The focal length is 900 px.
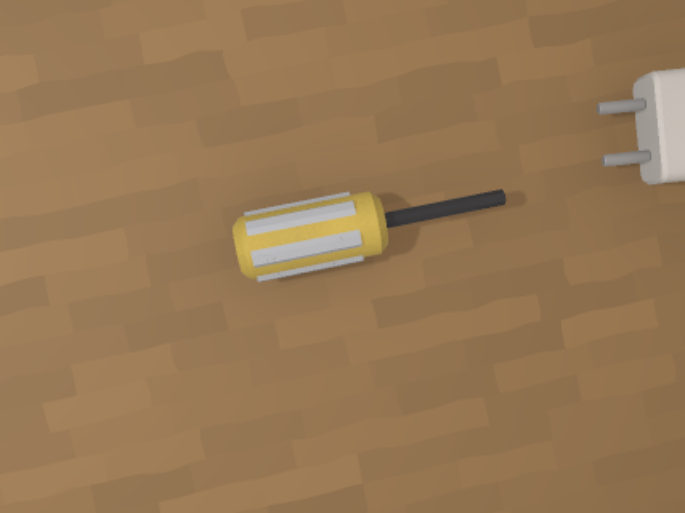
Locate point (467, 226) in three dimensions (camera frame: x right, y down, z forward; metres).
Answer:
(0.047, -0.011, 0.338)

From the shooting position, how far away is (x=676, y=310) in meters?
0.34

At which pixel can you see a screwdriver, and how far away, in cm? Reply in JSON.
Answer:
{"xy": [331, 231], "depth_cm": 31.1}

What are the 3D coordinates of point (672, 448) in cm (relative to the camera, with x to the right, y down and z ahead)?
(12.9, 7.5, 34.4)

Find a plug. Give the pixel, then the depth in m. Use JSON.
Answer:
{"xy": [682, 125], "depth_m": 0.318}

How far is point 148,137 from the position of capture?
0.33 meters

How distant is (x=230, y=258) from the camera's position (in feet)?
1.09

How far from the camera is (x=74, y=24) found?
0.33 m

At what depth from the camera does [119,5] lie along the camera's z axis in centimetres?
32.8

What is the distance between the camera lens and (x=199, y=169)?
0.33m

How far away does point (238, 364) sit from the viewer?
1.095 ft

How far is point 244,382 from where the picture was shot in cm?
33.4
